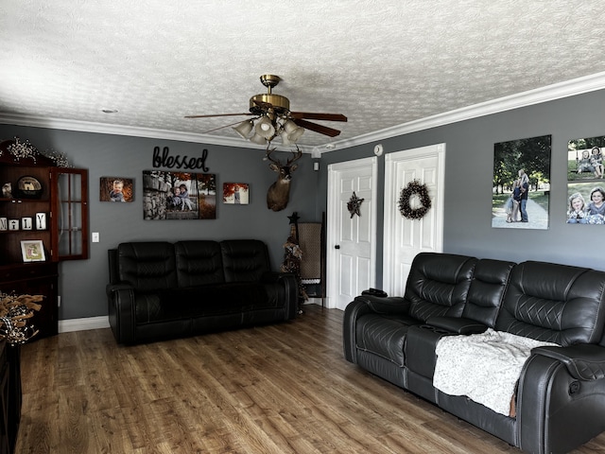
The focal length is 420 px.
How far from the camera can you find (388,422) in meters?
2.96

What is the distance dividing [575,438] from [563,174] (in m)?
2.04

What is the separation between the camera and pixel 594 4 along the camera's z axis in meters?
2.12

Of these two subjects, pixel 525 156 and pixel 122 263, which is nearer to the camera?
pixel 525 156

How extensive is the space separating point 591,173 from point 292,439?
3.01 meters

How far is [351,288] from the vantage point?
6117 mm

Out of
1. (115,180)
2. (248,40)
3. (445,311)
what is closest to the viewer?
(248,40)

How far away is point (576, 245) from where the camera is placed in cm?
342

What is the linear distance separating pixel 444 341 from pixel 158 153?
4.28 m

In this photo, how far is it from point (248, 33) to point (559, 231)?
295 centimetres

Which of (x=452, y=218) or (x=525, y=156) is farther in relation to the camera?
(x=452, y=218)

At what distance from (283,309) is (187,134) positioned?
2.66 meters

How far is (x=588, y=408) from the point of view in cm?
258

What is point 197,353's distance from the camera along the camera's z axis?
4336mm

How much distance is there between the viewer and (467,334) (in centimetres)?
318

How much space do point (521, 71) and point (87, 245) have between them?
489 centimetres

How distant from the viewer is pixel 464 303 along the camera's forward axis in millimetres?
3682

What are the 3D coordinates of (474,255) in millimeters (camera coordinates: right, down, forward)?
(1744, 293, 4262)

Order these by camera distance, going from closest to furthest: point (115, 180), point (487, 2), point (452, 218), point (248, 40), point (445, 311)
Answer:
point (487, 2)
point (248, 40)
point (445, 311)
point (452, 218)
point (115, 180)

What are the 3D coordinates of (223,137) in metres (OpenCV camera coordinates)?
(-1.10, -1.25, 5.85)

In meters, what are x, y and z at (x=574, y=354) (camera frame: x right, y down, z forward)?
(1.63, 0.76, 2.51)

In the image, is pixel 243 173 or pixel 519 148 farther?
pixel 243 173

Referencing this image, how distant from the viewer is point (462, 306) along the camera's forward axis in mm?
3678
